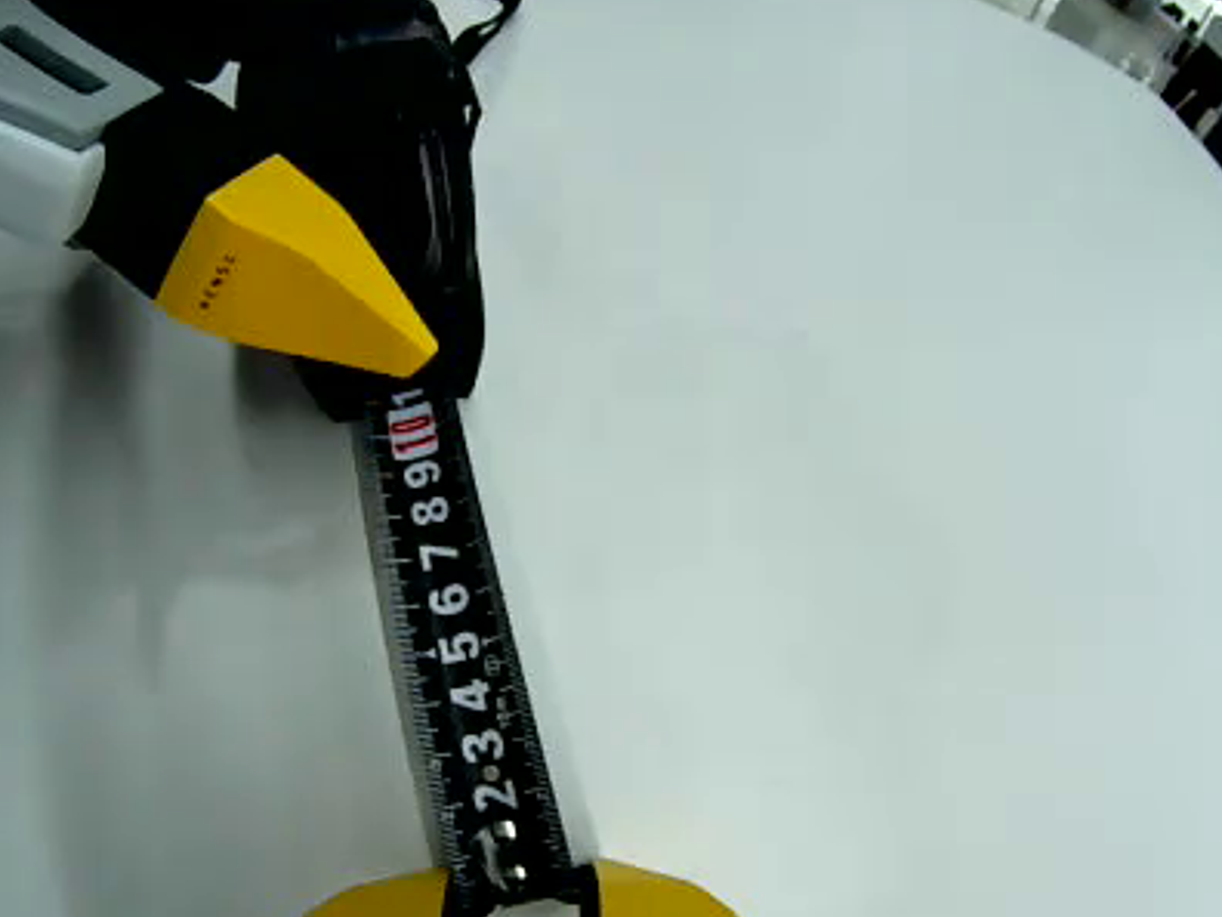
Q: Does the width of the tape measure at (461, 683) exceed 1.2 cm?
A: yes
